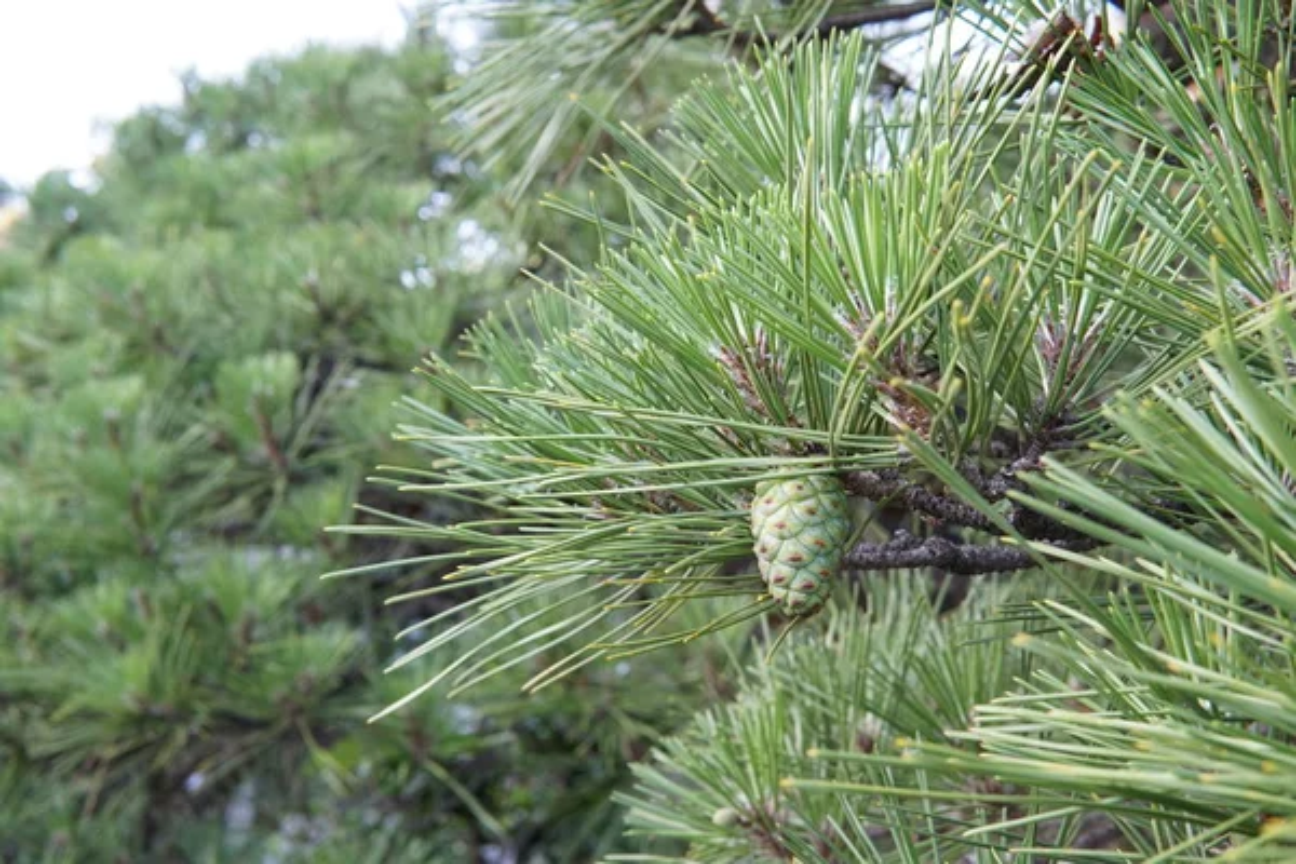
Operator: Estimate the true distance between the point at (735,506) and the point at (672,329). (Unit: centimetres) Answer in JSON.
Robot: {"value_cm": 9}
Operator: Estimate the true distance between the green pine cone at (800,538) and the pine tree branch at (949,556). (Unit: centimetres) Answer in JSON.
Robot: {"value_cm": 8}
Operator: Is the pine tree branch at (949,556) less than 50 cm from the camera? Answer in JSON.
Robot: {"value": false}
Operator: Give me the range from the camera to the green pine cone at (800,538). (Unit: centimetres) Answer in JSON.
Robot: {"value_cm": 65}
